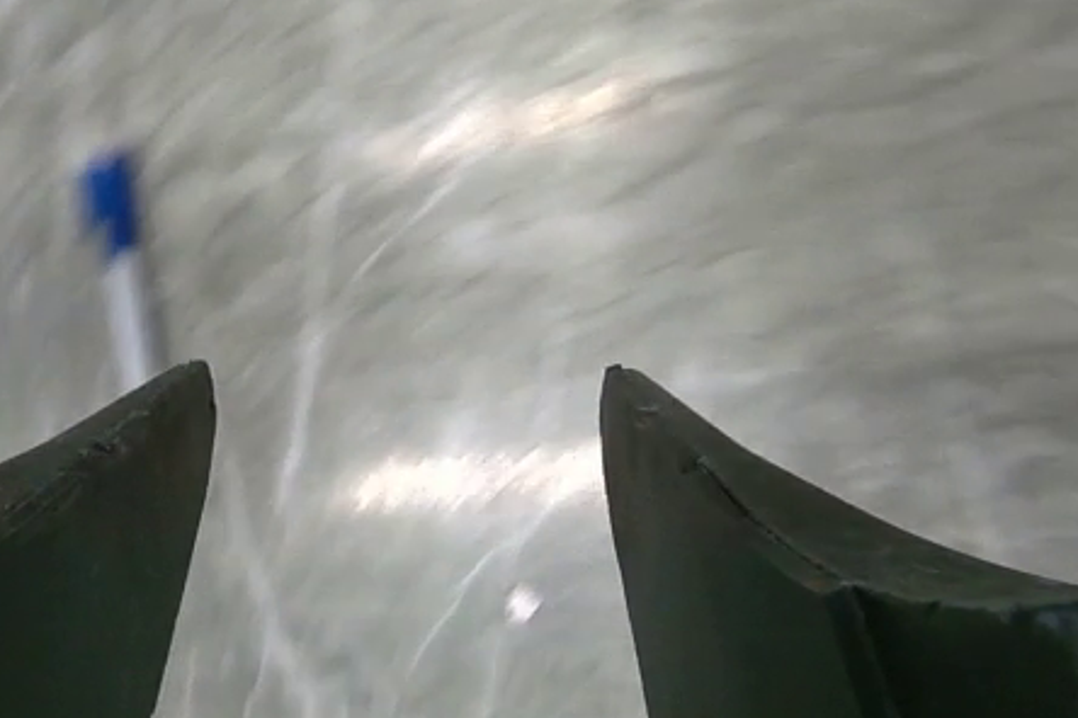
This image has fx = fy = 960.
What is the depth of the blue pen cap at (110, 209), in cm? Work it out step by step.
Physical span ≈ 3.2 cm
Edges: (106, 153), (114, 255)
Apparent span = √((114 - 106)² + (255 - 153)²) = 102 px
Depth = focal length · physical span / apparent span = 960 · 3.2 / 102 = 30.1 cm
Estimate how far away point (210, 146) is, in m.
0.295
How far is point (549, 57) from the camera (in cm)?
24.4
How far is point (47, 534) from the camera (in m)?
0.089
